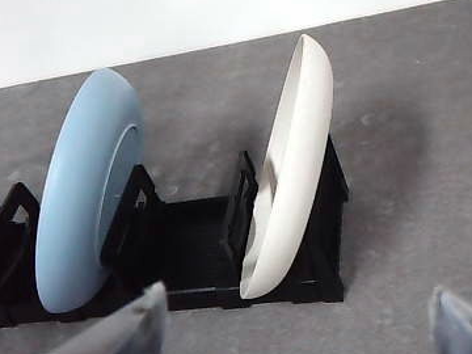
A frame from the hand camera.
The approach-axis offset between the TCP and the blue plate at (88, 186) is 26.4 cm.
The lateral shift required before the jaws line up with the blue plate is 14.5 cm to the left.
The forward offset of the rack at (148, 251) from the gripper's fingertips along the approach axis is 37.2 cm.
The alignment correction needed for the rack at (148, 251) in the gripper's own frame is 13.9 cm to the left and 17.6 cm down.
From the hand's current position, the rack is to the left.
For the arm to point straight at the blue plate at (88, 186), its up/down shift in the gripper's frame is 7.1 cm down.
